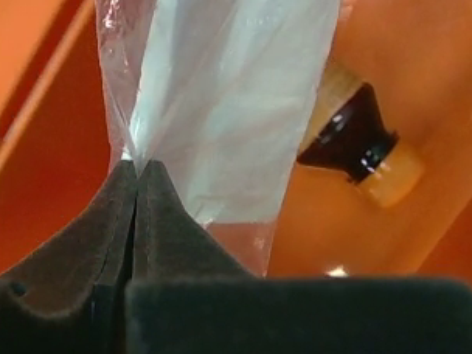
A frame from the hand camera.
Suppose a half-photo thumbnail must exclude the orange cap at [396, 177]. Which half, right or left, should it show?
=> left
Does the brown bottle at [347, 138] come before or after the image centre in a left-to-right scan?
=> after
Which edge of the photo, left or right, is the orange cap at [396, 177] farther from?
=> left
